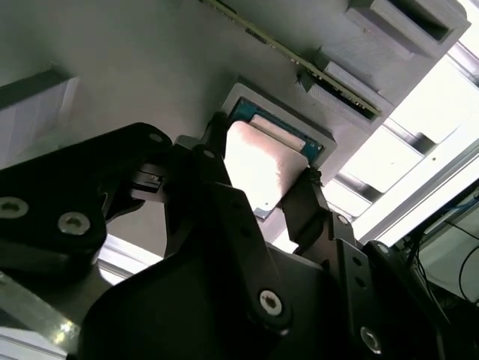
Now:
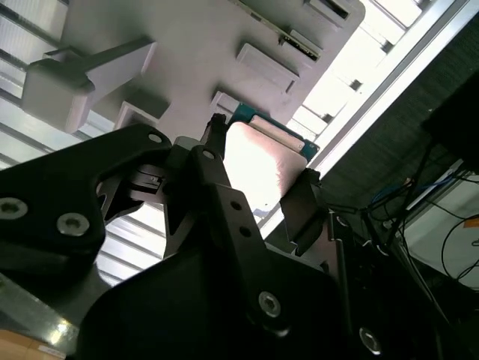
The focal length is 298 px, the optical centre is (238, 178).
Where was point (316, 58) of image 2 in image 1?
[372, 115]
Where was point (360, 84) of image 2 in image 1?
[433, 144]
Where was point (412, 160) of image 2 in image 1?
hidden
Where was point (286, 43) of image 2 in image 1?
[316, 87]
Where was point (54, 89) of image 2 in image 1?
out of view
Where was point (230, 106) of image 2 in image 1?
hidden
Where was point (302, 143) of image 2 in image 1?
moved
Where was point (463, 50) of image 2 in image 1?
out of view
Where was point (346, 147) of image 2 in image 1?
[399, 234]
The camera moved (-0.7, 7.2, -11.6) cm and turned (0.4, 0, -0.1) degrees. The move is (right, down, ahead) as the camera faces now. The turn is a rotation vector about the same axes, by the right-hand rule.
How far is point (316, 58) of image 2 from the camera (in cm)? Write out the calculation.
In image 1: (372, 115)
Lens distortion: small
Without the rotation = (372, 115) rotated by (-0.4, 0, 0.1) degrees = (372, 117)
Shift in y = 117 - 58 = 59 px
Pixels from centre = 117 - 178 = -61 px
Depth = (focal length · move down - pixels from centre · move ahead) / shift = (298 · 7.2 - (-61) · (-11.6)) / 59 = (2145.6 - 707.6) / 59 = 1438 / 59 = 24.4 cm
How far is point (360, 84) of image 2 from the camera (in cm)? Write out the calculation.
In image 1: (433, 144)
Lens distortion: small
Without the rotation = (433, 144) rotated by (-0.4, 0, 0.1) degrees = (433, 146)
Shift in x = 433 - 360 = 73 px
Pixels from centre = 433 - 238 = 195 px
Depth = (focal length · move right - pixels from centre · move ahead) / shift = (298 · (-0.7) - 195 · (-11.6)) / 73 = (-208.6 - (-2262)) / 73 = 2053.4 / 73 = 28.1 cm
